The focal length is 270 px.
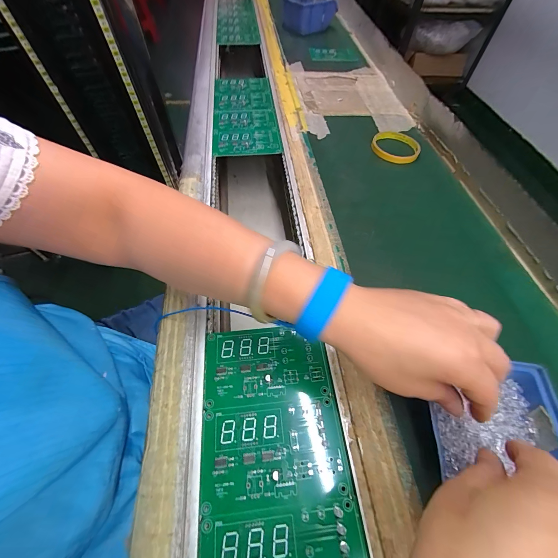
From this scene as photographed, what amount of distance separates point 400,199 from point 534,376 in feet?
0.899

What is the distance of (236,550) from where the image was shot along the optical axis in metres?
0.198

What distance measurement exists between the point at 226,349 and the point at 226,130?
0.441 meters

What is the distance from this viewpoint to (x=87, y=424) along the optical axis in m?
0.220

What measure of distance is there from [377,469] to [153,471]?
7.11 inches

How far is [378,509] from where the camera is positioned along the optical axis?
8.08 inches

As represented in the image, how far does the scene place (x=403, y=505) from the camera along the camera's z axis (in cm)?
20.5

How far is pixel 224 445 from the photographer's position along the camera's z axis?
0.765 ft

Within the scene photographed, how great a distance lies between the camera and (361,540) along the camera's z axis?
0.201m

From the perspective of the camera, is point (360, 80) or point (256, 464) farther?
point (360, 80)

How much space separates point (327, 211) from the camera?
377 millimetres

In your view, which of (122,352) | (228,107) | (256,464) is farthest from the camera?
(228,107)

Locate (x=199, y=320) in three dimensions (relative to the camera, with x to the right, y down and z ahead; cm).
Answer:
(-8.6, 4.5, 29.0)

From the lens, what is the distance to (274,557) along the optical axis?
0.196 m

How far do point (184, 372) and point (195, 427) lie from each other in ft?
0.160

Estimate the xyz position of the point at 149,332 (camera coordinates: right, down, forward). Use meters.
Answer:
(-0.220, 0.090, 0.454)

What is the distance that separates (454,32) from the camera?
1918 millimetres

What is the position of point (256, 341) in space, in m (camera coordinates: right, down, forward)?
(-0.024, 0.067, 0.284)

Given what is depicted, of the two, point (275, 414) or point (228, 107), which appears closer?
point (275, 414)

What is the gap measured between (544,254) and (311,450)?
0.357 m

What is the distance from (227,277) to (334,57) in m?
0.827

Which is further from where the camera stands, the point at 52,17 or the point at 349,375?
the point at 52,17

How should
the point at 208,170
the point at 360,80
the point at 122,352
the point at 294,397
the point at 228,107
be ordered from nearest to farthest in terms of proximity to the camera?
the point at 294,397, the point at 122,352, the point at 208,170, the point at 228,107, the point at 360,80
